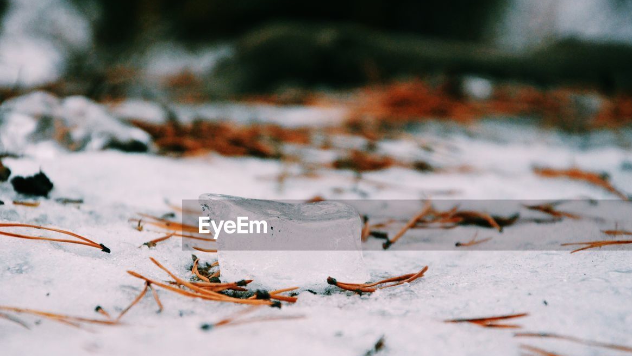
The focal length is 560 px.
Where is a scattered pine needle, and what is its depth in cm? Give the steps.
Pixel: (254, 319)
Edge pixels: (201, 326), (303, 314)
Size in the image = √((303 − 201)² + (326 − 314)²) = 103 px
True size ≈ 2.6 cm
Depth = focal length × true size / size in the image = 560 × 2.6 / 103 = 14.1 cm
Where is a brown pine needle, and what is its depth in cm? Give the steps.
Pixel: (196, 295)
Edge pixels: (127, 271), (270, 304)
Size in the image = √((270 − 127)² + (304 − 271)²) = 147 px
True size ≈ 4.1 cm
Depth = focal length × true size / size in the image = 560 × 4.1 / 147 = 15.6 cm
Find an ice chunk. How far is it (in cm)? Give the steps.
Pixel: (287, 241)
Edge pixels: (212, 229), (361, 252)
Size in the image = √((361 − 212)² + (252 − 229)²) = 151 px
True size ≈ 4.5 cm
Depth = focal length × true size / size in the image = 560 × 4.5 / 151 = 16.7 cm
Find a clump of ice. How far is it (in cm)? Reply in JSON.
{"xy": [48, 127], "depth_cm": 27.3}
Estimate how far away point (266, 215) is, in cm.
16.9
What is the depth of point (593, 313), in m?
0.14
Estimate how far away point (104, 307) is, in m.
0.14
